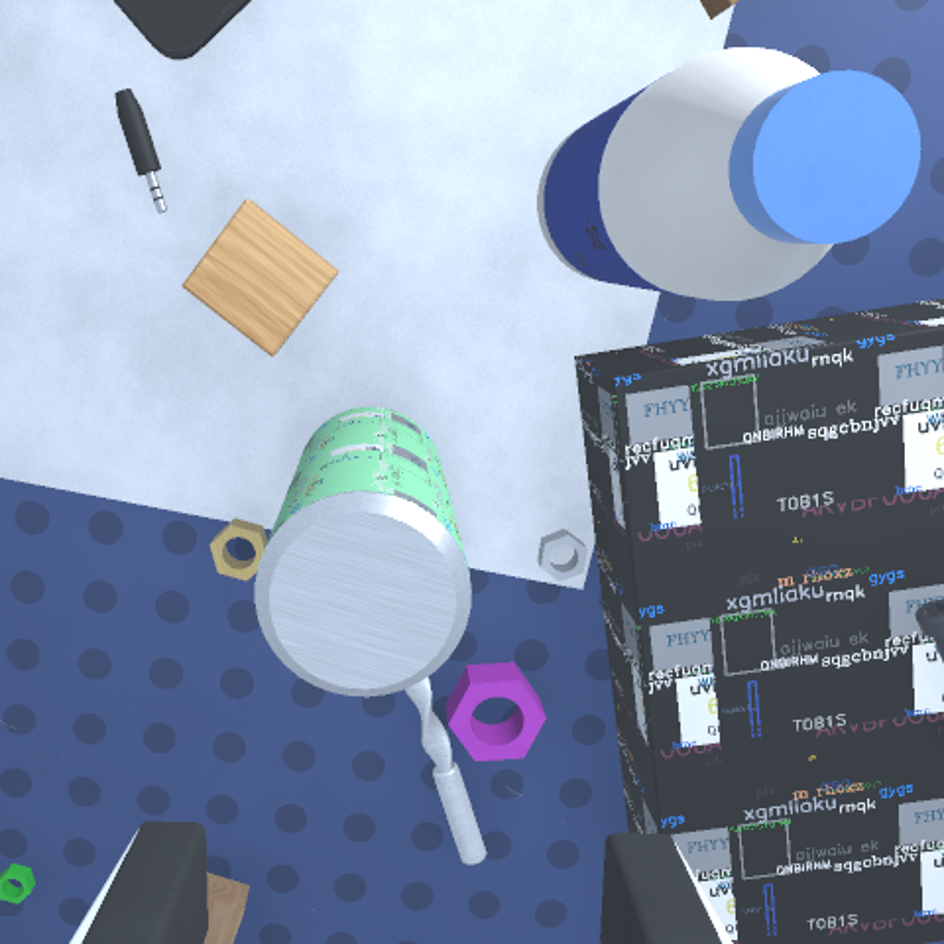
> Need the left-right offset of the nut located at (506, 732) wrt the fingertips. Use mm. Use a full sentence.
The left-right offset of the nut located at (506, 732) with respect to the end effector is 39 mm right.
> Move the jaws to point at the block located at (260, 278): how far each way? Use mm. Use a full sentence.
To aim the arm at the block located at (260, 278), jog it 50 mm left and 97 mm up.
> Is the bottle located at (728, 177) left or right of the robot hand? Use a full sentence.
To reach the bottle located at (728, 177), the hand has to go right.
